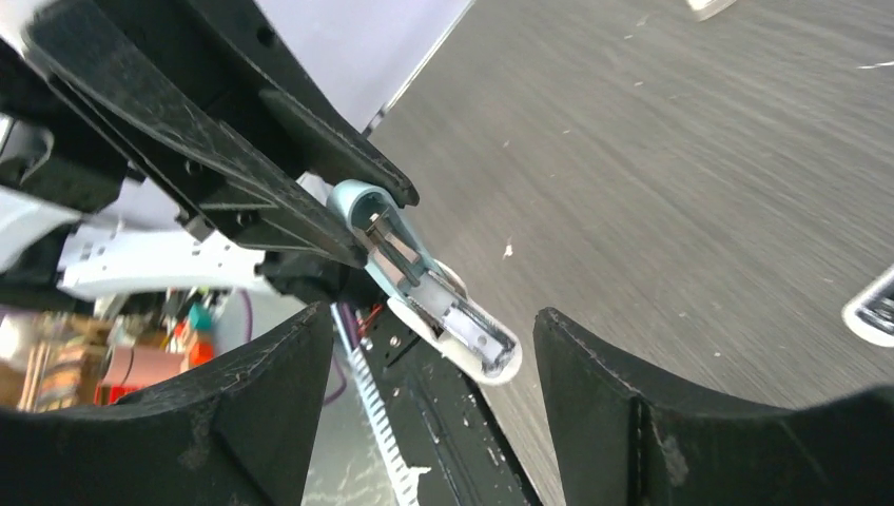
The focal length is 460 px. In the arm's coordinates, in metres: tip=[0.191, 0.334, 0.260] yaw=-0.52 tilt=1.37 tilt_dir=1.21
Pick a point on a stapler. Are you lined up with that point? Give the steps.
Stapler: at (406, 265)
Spot straight below the gripper: (655, 397)
Gap right in the picture ≈ -0.024 m
Gap up in the picture ≈ 0.029 m
Picture right, in the arm's axes = (cos(yaw), sin(yaw)) = (cos(-0.52), sin(-0.52)) = (0.868, -0.497)
Picture up, in the arm's axes = (-sin(yaw), cos(yaw)) = (0.497, 0.868)
Move = gap right × picture right + gap up × picture up = -0.024 × (0.868, -0.497) + 0.029 × (0.497, 0.868) = (-0.006, 0.037) m
New position = tip + move = (0.191, 0.334) + (-0.006, 0.037) = (0.185, 0.371) m
Length of the move = √((-0.006)² + 0.037²) = 0.037 m
Lined up (within 0.02 m)? 0.037 ≥ 0.02, so no
